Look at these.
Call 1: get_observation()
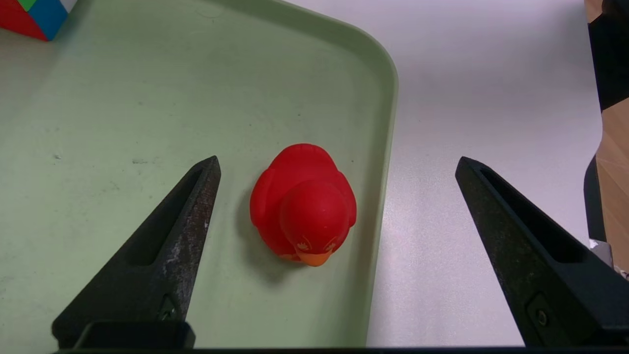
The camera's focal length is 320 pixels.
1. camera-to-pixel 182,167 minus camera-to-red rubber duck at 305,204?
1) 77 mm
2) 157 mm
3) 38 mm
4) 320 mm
3
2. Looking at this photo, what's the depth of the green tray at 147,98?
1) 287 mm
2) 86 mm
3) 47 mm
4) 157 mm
4
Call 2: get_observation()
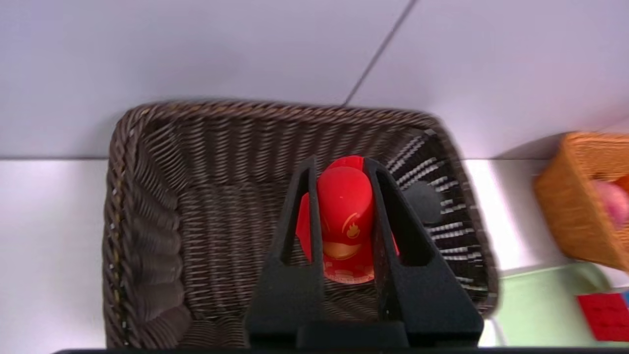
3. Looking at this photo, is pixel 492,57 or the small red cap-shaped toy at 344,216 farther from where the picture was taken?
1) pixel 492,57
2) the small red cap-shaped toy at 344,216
1
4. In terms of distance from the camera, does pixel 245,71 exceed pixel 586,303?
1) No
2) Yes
1
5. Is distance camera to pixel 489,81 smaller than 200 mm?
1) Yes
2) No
2
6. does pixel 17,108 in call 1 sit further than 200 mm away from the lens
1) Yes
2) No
2
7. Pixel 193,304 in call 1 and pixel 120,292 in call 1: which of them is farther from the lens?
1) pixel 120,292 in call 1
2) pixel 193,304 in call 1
2
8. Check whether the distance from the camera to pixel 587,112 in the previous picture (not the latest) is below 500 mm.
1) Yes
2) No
1
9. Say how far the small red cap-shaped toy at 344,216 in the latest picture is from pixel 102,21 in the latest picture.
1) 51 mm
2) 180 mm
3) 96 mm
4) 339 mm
2
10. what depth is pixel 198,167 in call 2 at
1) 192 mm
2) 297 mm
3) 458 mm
2
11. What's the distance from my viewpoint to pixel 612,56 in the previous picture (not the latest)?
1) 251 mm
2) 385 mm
1
